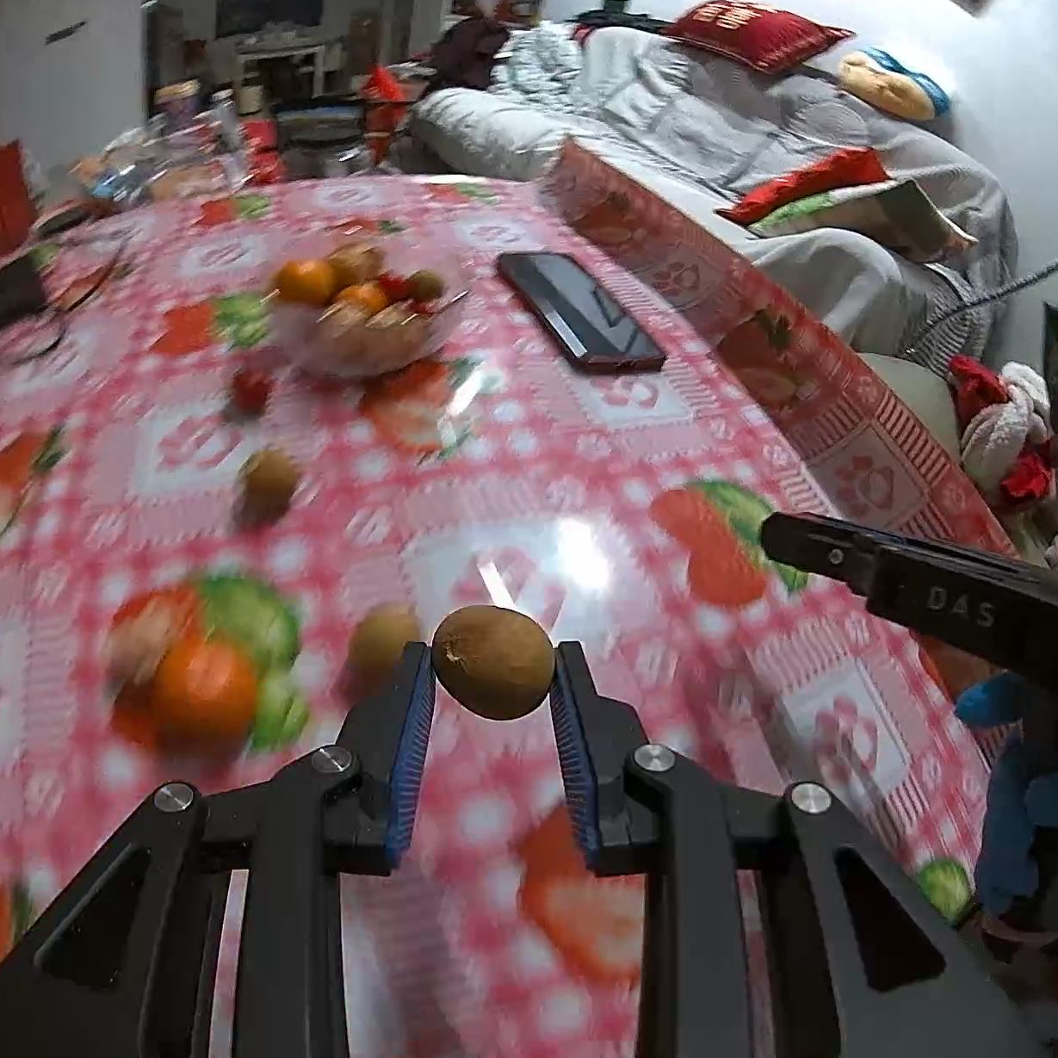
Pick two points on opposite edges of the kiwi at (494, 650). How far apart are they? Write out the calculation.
Physical size: about 2.3 cm
Endpoints: (474, 713), (508, 610)
Size in pixels = sqrt((508 - 474)^2 + (713 - 610)^2) = 108 px
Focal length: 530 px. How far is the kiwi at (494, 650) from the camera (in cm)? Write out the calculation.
Depth = focal length * physical size / size in pixels = 530 * 2.3 / 108 = 11.3 cm
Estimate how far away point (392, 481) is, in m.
0.239
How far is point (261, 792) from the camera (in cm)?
7.3
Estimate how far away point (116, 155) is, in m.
0.588
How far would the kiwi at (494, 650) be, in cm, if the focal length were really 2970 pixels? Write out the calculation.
Depth = focal length * physical size / size in pixels = 2970 * 2.3 / 108 = 63.2 cm
